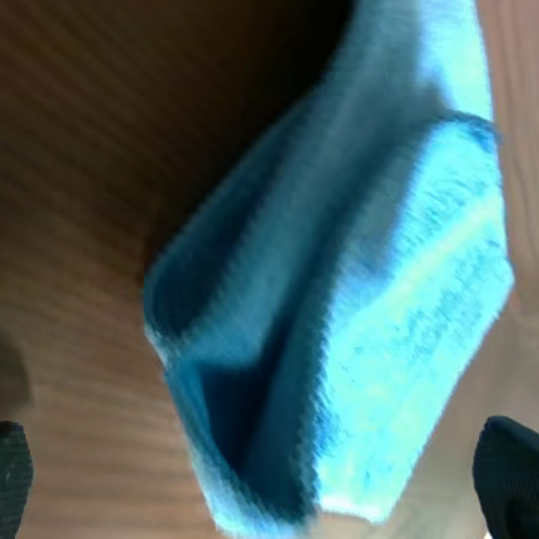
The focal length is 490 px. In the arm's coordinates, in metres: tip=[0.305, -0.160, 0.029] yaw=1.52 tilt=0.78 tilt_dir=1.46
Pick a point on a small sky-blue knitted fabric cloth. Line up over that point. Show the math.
Small sky-blue knitted fabric cloth: at (327, 286)
Where the gripper would land: (200, 412)
Gap right in the picture: about 0.034 m
Gap up in the picture: about 0.019 m
Picture right, in the arm's axes = (cos(yaw), sin(yaw)) = (cos(1.52), sin(1.52)) = (0.051, 0.999)
Picture up, in the arm's axes = (-sin(yaw), cos(yaw)) = (-0.999, 0.051)
Move = gap right * picture right + gap up * picture up = 0.034 * (0.051, 0.999) + 0.019 * (-0.999, 0.051) = (-0.017, 0.035) m
Target = tip + move = (0.305, -0.160) + (-0.017, 0.035) = (0.288, -0.125) m
Length of the move = sqrt((-0.017)^2 + 0.035^2) = 0.039 m
Lined up before moving (within 0.02 m)? 0.039 >= 0.02, so no
